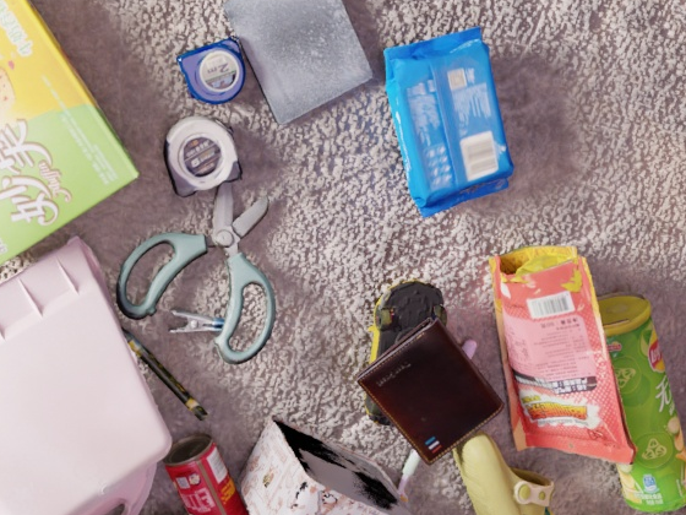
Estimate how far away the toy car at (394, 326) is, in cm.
107.4
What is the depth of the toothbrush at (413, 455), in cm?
111.4
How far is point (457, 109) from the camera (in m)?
0.982
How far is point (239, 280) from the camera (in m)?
1.021
